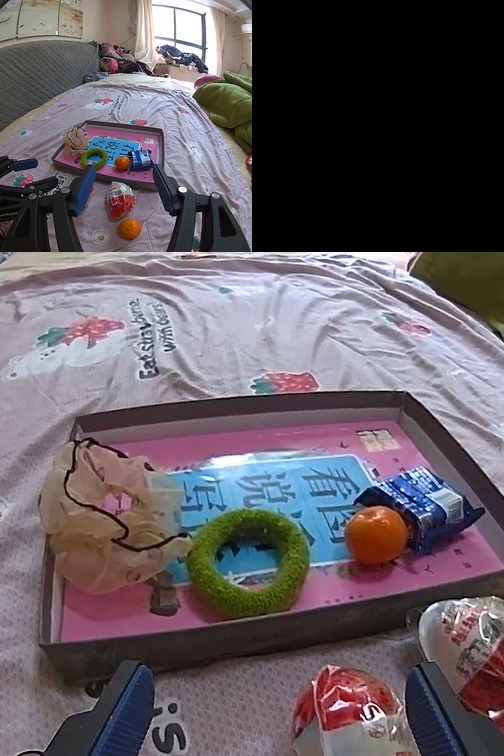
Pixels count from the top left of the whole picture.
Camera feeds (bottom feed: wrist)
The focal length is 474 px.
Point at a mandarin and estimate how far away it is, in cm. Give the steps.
Location: (377, 535)
Edges: (345, 541), (409, 530)
Span in the image = sqrt((409 - 345)**2 + (541 - 530)**2) = 65 px
Physical span ~ 3.9 cm
Depth = focal length * physical span / span in the image = 474 * 3.9 / 65 = 28.4 cm
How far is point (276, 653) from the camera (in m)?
0.247
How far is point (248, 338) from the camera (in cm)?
53.7
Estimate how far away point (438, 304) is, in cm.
65.6
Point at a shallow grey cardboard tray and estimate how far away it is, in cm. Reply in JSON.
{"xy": [476, 481], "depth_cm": 33.7}
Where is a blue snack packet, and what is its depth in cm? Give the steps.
Location: (418, 500)
Edges: (388, 478), (454, 536)
Span in the image = sqrt((454 - 388)**2 + (536 - 478)**2) = 88 px
Physical span ~ 6.0 cm
Depth = focal length * physical span / span in the image = 474 * 6.0 / 88 = 32.3 cm
